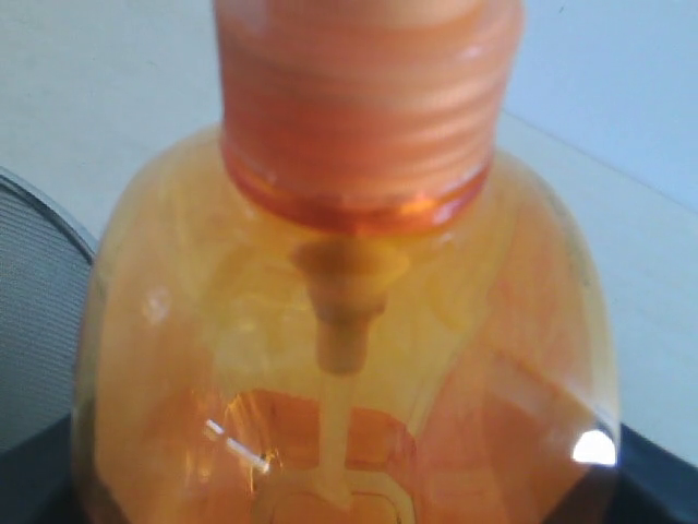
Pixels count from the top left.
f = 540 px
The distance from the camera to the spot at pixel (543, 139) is 52 cm.
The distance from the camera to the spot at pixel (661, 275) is 47 cm.
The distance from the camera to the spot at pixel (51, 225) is 21 cm.
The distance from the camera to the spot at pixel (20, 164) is 30 cm.
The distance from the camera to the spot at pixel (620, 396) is 37 cm.
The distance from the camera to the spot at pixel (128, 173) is 32 cm.
